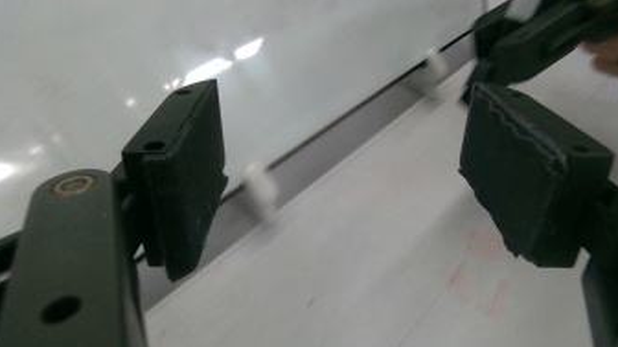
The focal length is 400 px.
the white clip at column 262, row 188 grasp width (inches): 0.7
